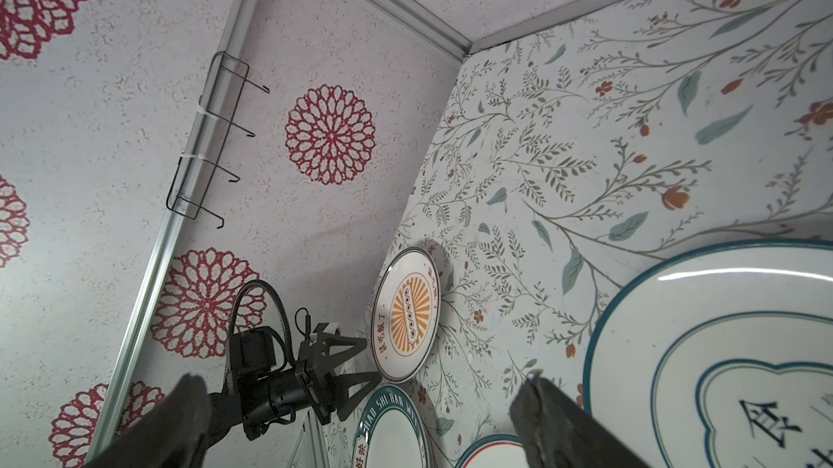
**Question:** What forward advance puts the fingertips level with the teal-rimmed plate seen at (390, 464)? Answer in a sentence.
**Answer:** For the fingertips to be even with the teal-rimmed plate seen at (390, 464), the arm must advance 18.0 centimetres.

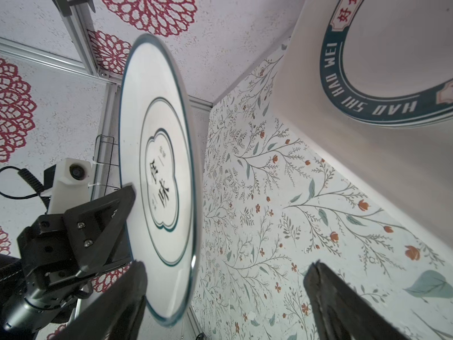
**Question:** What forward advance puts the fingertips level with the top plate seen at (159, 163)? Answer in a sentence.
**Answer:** For the fingertips to be even with the top plate seen at (159, 163), the arm must advance 7.6 centimetres.

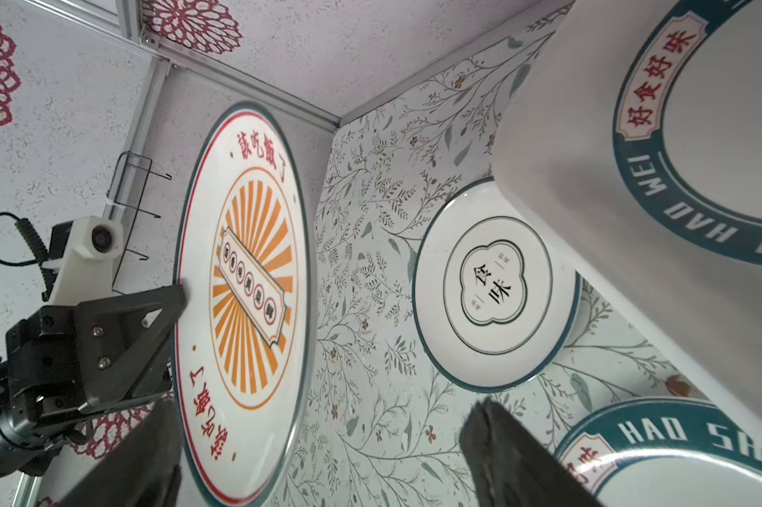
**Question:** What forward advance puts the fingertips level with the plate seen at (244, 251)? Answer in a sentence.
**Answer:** For the fingertips to be even with the plate seen at (244, 251), the arm must advance 10.9 centimetres.

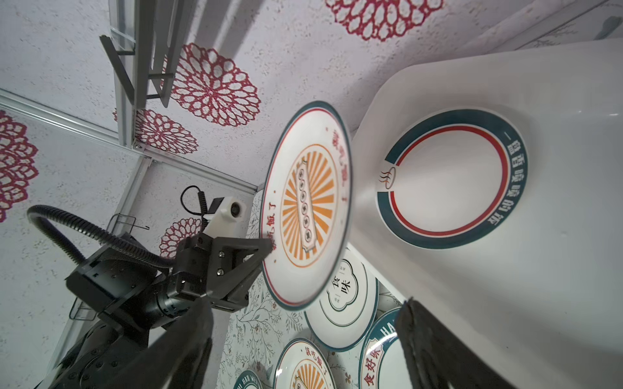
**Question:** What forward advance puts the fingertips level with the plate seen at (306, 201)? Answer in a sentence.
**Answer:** For the fingertips to be even with the plate seen at (306, 201), the arm must advance 13.4 centimetres.

